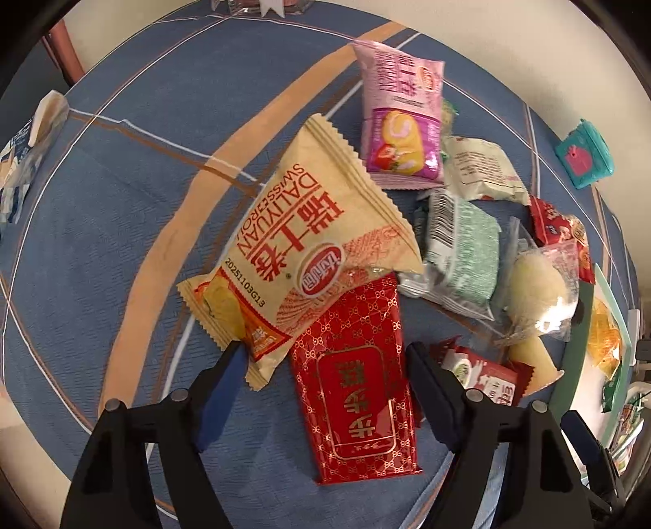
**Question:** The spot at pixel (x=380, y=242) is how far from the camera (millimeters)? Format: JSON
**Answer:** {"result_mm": 80}

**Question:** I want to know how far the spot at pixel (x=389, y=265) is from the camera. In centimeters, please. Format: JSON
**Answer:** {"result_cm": 8.2}

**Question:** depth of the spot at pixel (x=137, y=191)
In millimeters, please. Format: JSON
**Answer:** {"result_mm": 122}

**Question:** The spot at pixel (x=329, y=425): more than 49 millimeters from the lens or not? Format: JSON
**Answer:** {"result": true}

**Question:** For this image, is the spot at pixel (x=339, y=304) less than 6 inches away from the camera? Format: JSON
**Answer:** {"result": true}

